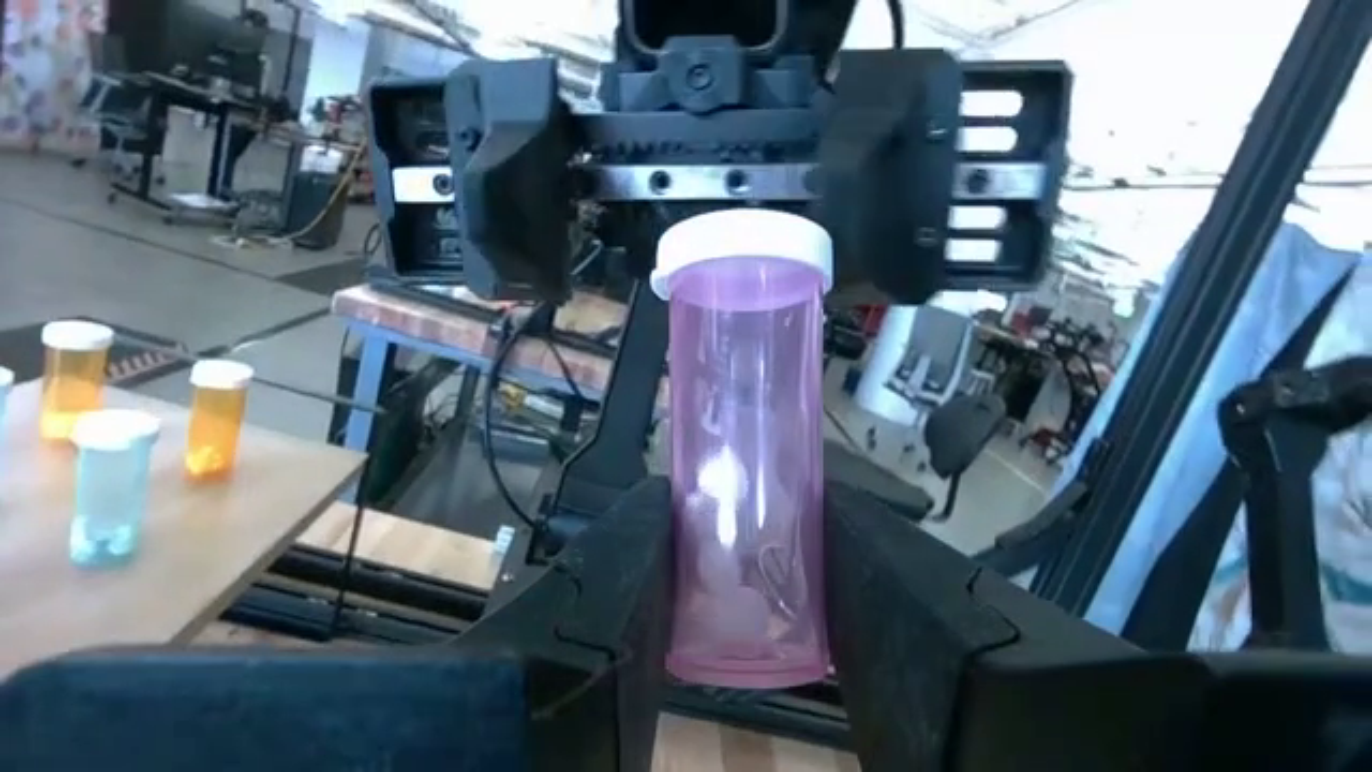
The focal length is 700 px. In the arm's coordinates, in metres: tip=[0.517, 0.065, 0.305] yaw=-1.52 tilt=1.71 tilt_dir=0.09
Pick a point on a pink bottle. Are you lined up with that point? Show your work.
Pink bottle: pixel (744, 258)
Spot straight below the gripper: (754, 512)
Gap right in the picture ≈ -0.013 m
Gap up in the picture ≈ 0.002 m
Picture right, in the arm's axes = (cos(yaw), sin(yaw)) = (cos(-1.52), sin(-1.52)) = (0.051, -0.999)
Picture up, in the arm's axes = (-sin(yaw), cos(yaw)) = (0.999, 0.051)
Move = gap right × picture right + gap up × picture up = -0.013 × (0.051, -0.999) + 0.002 × (0.999, 0.051) = (0.001, 0.013) m
Goal = tip + move = (0.517, 0.065) + (0.001, 0.013) = (0.518, 0.078) m
Length of the move = √(0.001² + 0.013²) = 0.013 m
Lined up (within 0.02 m)? 0.013 < 0.02, so yes
